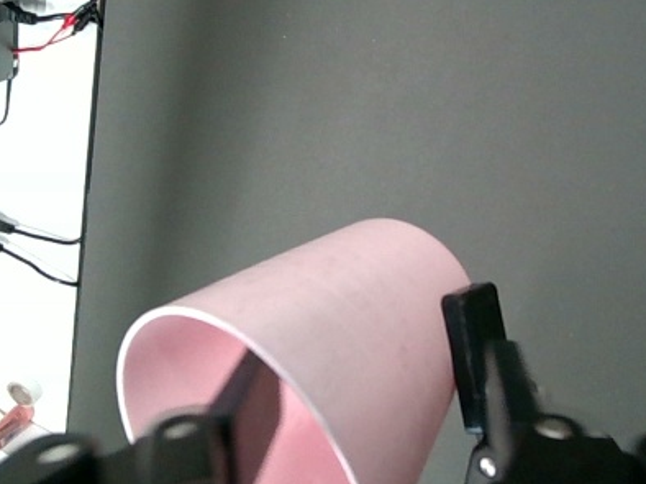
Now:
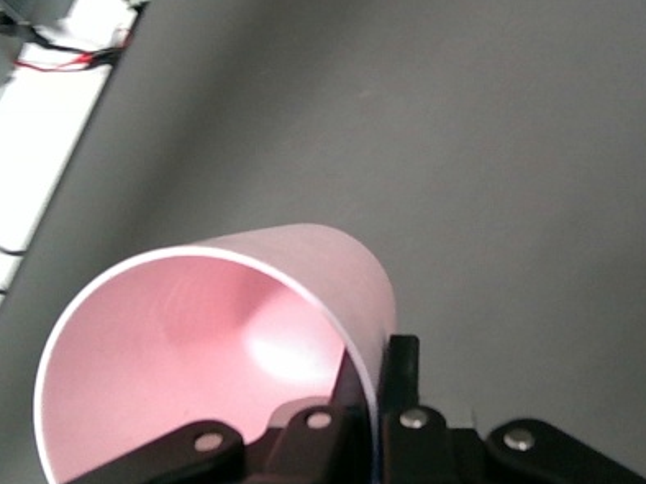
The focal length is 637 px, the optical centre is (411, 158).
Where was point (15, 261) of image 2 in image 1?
[78, 251]
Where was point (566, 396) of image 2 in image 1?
[639, 204]
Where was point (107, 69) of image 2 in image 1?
[95, 29]
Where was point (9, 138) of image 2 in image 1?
[32, 129]
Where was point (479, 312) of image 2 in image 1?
[525, 145]
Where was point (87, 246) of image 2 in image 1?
[136, 209]
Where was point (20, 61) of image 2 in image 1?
[16, 48]
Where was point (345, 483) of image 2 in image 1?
on the gripper
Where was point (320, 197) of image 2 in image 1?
[333, 80]
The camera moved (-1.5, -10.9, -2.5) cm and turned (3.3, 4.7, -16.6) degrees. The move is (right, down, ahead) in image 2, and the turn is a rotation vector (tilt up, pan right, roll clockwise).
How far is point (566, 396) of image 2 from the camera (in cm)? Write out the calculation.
Match in image 1: (639, 204)
Lens distortion: small
With the camera's turn undone = (639, 204) rotated by (-3.3, -4.7, 16.6) degrees = (557, 294)
Shift in y = 294 − 396 = -102 px
Pixels from centre = 294 − 158 = 136 px
Depth = (focal length × move down − pixels from centre × move ahead) / shift = (637 × (-10.9) − 136 × (-2.5)) / (-102) = (-6943.3 − (-340)) / (-102) = -6603.3 / (-102) = 64.7 cm
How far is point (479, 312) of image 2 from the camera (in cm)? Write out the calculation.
Match in image 1: (525, 145)
Lens distortion: small
With the camera's turn undone = (525, 145) rotated by (-3.3, -4.7, 16.6) degrees = (466, 206)
Shift in y = 206 − 312 = -106 px
Pixels from centre = 206 − 158 = 48 px
Depth = (focal length × move down − pixels from centre × move ahead) / shift = (637 × (-10.9) − 48 × (-2.5)) / (-106) = (-6943.3 − (-120)) / (-106) = -6823.3 / (-106) = 64.4 cm
